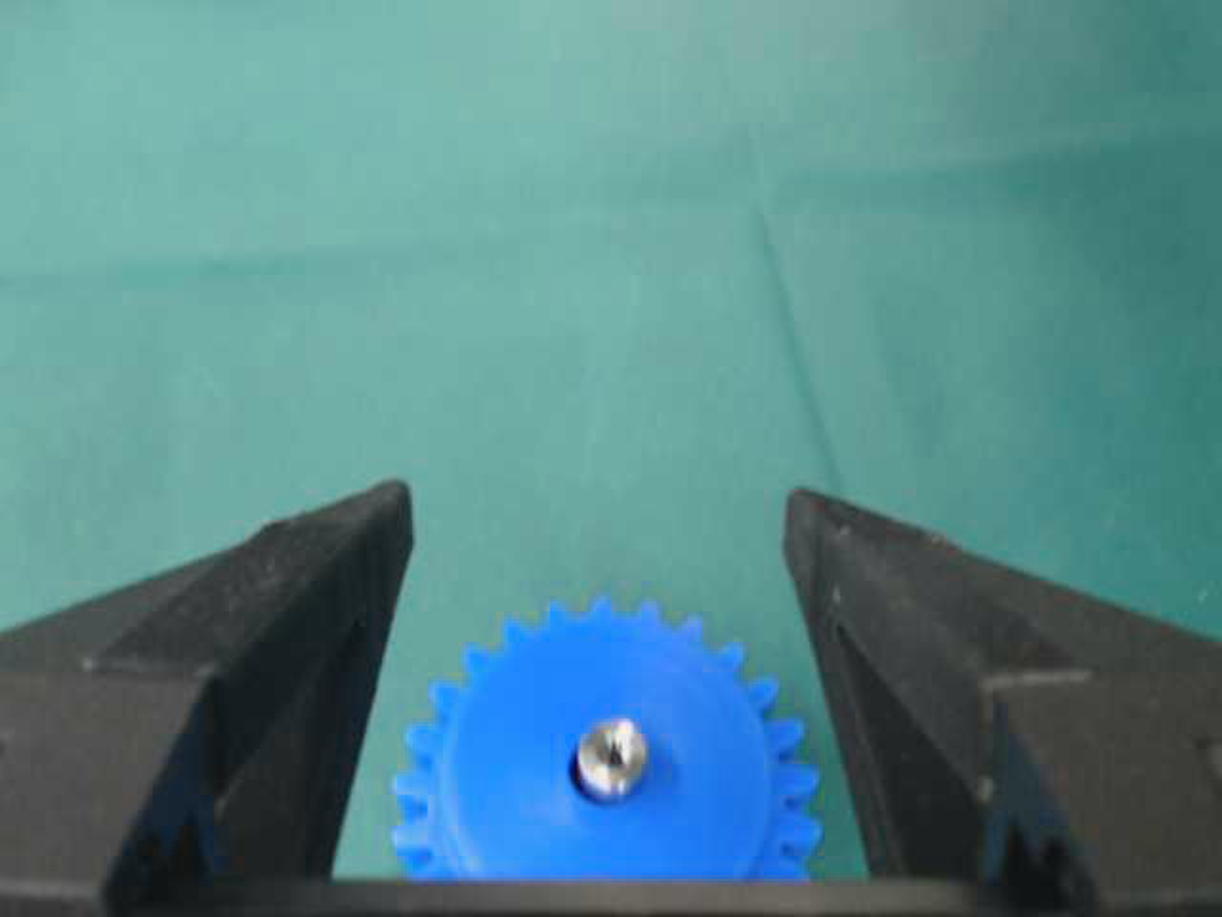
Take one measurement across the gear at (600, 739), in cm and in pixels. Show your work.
Physical span ≈ 7.4 cm
Edge pixels: (407, 739), (800, 739)
Span in pixels = 800 − 407 = 393 px
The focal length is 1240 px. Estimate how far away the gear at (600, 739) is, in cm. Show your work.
Distance from the camera = focal length × physical span ÷ span in pixels = 1240 × 7.4 ÷ 393 = 23.3 cm
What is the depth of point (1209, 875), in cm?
7.9
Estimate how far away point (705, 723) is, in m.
0.22
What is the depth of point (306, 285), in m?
0.33
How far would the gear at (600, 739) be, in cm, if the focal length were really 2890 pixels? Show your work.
Distance from the camera = focal length × physical span ÷ span in pixels = 2890 × 7.4 ÷ 393 = 54.4 cm
